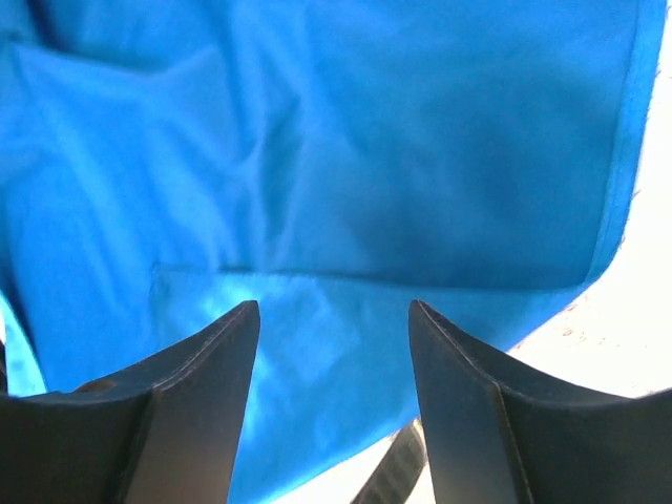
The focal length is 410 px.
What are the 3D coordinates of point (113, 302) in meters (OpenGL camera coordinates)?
(-0.165, -0.034, -0.303)

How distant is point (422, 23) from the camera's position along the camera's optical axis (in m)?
0.171

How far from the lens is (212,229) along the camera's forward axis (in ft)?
0.804

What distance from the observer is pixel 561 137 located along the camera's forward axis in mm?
156

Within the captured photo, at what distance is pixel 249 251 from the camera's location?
0.772 ft

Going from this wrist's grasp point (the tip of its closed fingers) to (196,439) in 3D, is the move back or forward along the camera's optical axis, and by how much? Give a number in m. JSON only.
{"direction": "back", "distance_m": 0.063}

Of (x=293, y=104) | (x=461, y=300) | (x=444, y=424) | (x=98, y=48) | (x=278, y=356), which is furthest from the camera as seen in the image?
(x=98, y=48)

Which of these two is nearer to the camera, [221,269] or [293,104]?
[293,104]

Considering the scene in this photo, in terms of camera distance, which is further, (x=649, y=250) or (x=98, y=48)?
(x=98, y=48)

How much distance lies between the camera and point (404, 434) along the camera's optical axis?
210 mm

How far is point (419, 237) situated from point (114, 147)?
212mm

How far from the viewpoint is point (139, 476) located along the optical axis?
0.064m

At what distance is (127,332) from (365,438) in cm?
19.3

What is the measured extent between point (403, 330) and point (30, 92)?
1.042 feet

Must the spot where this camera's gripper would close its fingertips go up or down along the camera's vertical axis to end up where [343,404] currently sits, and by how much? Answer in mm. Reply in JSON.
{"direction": "down", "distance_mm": 62}

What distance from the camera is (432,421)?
0.113 m

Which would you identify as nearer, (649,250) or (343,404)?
(649,250)

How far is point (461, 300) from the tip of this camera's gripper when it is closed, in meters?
0.068

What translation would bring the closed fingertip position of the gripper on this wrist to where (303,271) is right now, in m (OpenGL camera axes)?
(-0.016, 0.011, -0.072)

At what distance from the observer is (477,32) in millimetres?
162

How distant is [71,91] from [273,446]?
0.274 metres

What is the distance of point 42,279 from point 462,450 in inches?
14.72

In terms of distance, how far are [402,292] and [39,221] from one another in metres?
0.305

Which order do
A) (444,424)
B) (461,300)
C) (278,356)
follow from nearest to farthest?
(444,424) → (461,300) → (278,356)

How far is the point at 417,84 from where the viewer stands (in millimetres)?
176

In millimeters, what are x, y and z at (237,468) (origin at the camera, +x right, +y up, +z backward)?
(-66, -142, -274)

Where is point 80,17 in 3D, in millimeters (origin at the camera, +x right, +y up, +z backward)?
(-166, 155, -264)
